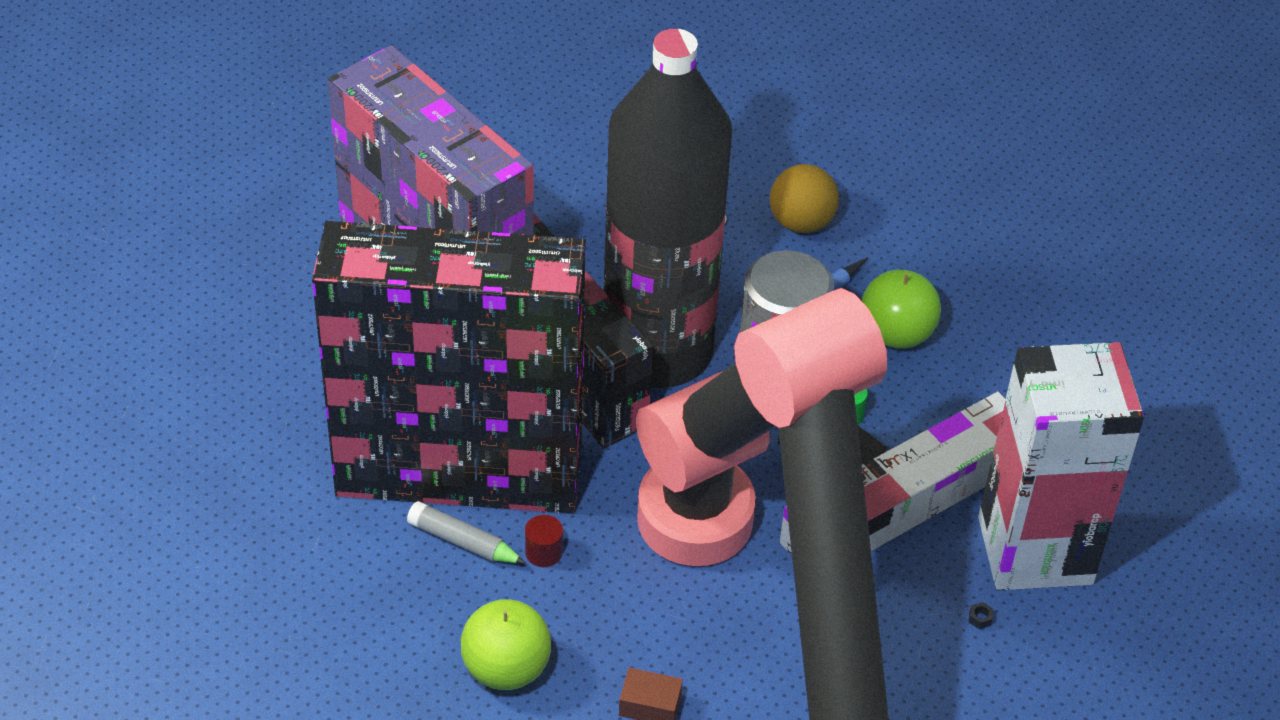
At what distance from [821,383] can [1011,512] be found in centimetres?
27.6

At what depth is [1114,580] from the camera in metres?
1.676

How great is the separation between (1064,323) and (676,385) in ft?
1.052

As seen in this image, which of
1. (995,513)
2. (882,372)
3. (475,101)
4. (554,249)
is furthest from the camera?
(475,101)

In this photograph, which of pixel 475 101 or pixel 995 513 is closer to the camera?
pixel 995 513

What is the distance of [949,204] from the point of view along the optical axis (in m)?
1.930

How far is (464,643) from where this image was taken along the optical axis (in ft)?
5.157

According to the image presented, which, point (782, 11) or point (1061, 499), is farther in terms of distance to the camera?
point (782, 11)

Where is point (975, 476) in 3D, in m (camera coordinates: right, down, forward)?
(0.249, 0.086, 1.707)

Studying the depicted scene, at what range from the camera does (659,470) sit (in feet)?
5.322

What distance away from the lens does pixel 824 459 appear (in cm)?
140.3

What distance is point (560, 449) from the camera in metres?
1.644

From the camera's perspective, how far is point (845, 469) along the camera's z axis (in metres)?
1.407

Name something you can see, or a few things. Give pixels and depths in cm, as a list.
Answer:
- nut (983, 610): 164.9 cm
- ball (804, 198): 185.9 cm

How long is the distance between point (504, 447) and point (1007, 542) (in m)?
0.363

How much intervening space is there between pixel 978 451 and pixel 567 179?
0.448 meters

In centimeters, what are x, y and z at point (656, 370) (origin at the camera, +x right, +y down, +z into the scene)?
(1.3, 0.8, 176.9)

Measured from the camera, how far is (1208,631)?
164.8 cm
